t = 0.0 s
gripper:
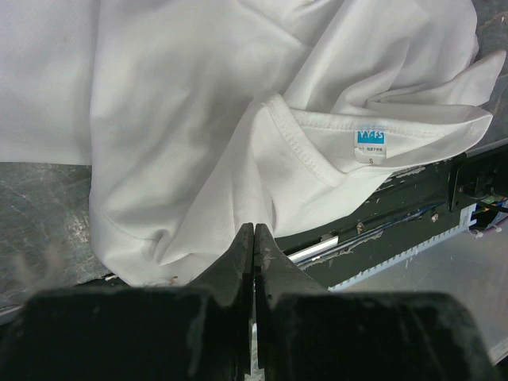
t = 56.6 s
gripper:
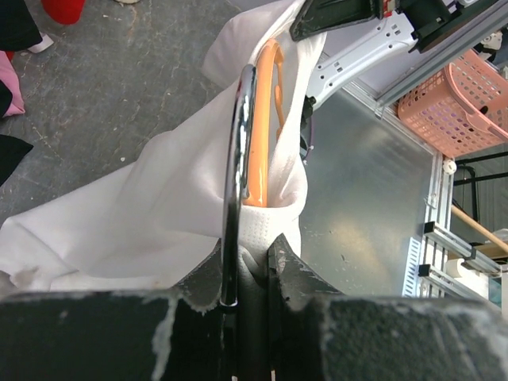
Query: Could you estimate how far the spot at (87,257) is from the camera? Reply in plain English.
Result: In camera coordinates, the spot at (87,257) has a depth of 395 mm.
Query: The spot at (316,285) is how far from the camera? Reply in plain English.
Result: In camera coordinates, the spot at (316,285) has a depth of 78 mm.
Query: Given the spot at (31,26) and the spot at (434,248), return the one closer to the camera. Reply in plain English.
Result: Weighing the spot at (31,26) against the spot at (434,248) for camera distance, the nearer is the spot at (31,26).
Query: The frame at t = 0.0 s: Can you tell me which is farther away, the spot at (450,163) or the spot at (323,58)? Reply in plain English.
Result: Of the spot at (450,163) and the spot at (323,58), the more distant from the viewpoint is the spot at (450,163).
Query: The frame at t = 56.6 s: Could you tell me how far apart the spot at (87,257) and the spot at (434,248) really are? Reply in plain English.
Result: Measured point to point, the spot at (87,257) and the spot at (434,248) are 741 mm apart.
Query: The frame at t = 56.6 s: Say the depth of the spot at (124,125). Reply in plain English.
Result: The spot at (124,125) is at a depth of 523 mm.
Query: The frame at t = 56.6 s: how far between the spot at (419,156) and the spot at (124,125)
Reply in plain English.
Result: The segment joining the spot at (419,156) and the spot at (124,125) has a length of 739 mm.
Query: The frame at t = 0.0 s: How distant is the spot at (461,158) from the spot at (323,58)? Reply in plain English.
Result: A string stretched from the spot at (323,58) to the spot at (461,158) would measure 274 mm.
